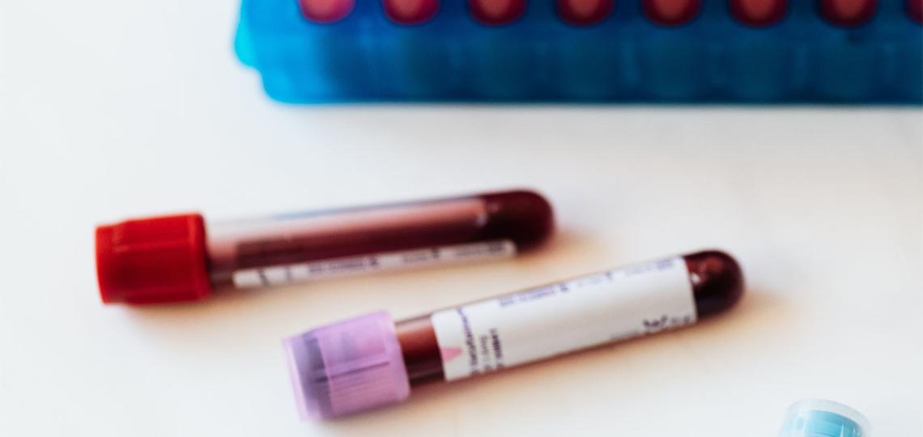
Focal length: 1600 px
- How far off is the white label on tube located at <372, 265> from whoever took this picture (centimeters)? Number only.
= 29.6
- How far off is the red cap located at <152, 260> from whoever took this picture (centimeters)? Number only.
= 28.8
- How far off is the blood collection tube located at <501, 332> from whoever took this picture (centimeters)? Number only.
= 27.8
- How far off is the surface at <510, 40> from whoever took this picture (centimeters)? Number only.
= 32.1
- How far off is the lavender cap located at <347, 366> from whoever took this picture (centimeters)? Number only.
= 27.5
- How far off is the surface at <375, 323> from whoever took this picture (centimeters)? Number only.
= 27.9
